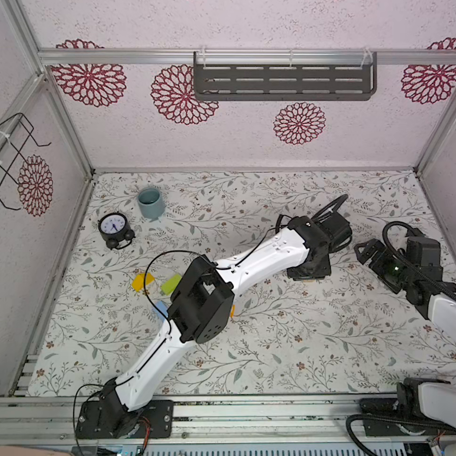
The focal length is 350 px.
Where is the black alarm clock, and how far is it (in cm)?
(114, 227), 105.0 cm
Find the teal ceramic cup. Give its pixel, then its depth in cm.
(151, 205), 106.4 cm
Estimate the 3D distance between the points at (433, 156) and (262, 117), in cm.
60.9
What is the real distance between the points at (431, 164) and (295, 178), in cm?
48.4
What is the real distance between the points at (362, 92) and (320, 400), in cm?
77.7
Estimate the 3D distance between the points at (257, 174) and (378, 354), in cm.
66.4
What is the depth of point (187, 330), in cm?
57.7
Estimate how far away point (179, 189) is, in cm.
119.0
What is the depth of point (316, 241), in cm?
65.5
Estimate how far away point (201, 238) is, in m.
1.06
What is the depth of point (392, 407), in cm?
76.5
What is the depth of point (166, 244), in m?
1.05
